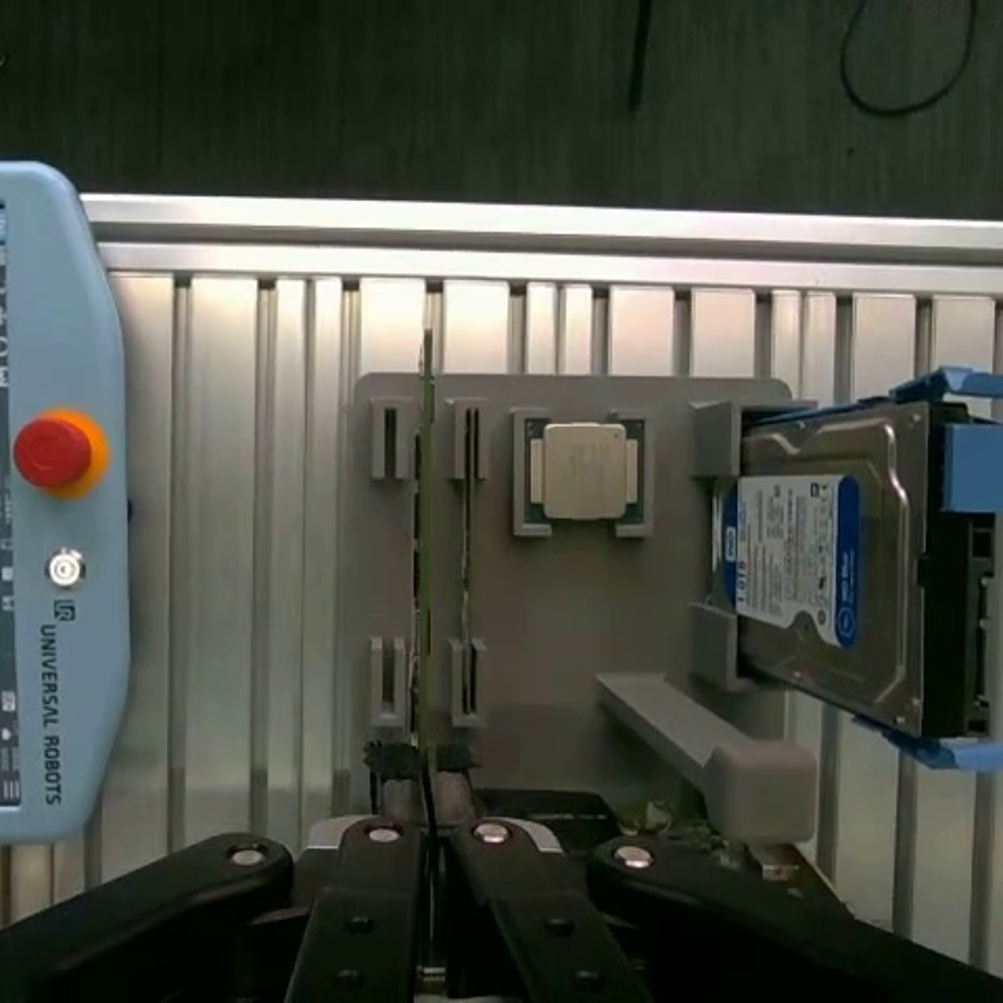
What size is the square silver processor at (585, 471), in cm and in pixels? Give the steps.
True span ≈ 4.7 cm
Opposite edges: (531, 471), (634, 471)
Span in pixels = 634 − 531 = 103 px
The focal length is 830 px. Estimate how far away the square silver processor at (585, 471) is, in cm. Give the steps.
Depth = focal length × true span ÷ span in pixels = 830 × 4.7 ÷ 103 = 37.9 cm
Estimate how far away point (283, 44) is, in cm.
123.1
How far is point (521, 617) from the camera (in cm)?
38.7
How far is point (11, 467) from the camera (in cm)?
35.0
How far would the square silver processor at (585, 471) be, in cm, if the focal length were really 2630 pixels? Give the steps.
Depth = focal length × true span ÷ span in pixels = 2630 × 4.7 ÷ 103 = 120.0 cm
